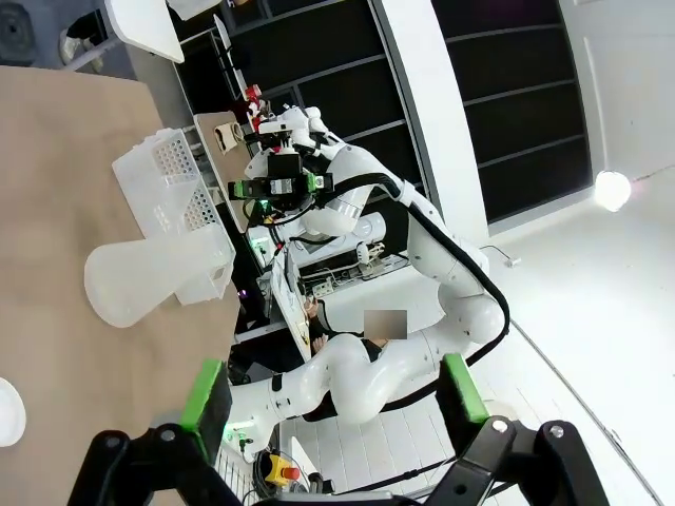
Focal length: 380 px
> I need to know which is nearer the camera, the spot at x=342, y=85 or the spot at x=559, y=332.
spot at x=559, y=332
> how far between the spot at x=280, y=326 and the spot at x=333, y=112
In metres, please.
2.93
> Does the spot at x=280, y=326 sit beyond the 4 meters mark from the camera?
no
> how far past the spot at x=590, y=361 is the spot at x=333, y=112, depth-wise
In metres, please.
1.46
